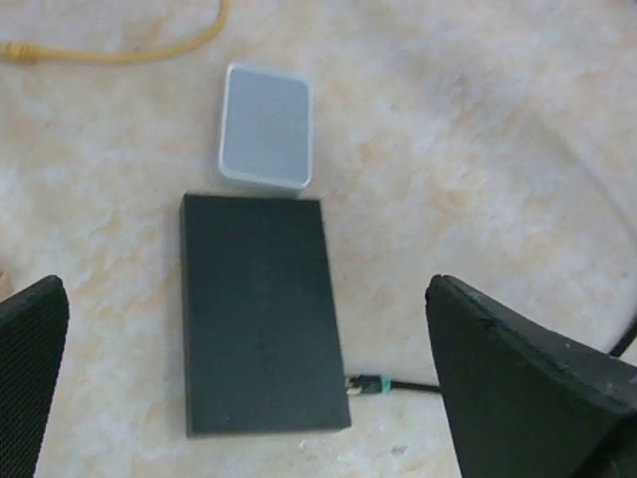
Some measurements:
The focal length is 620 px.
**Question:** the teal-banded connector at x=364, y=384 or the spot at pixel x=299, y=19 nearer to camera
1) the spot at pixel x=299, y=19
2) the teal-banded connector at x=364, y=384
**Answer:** 2

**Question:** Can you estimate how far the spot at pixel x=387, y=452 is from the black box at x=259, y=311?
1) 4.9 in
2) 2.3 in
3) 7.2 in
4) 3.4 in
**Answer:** 1

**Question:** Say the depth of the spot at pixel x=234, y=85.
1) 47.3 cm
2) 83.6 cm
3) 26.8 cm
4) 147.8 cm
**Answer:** 1

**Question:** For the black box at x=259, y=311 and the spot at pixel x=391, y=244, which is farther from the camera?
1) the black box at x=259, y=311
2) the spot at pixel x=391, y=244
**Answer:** 2

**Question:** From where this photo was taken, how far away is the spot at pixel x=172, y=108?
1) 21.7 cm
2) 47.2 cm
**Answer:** 2

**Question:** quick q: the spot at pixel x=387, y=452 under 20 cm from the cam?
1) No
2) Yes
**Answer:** 1

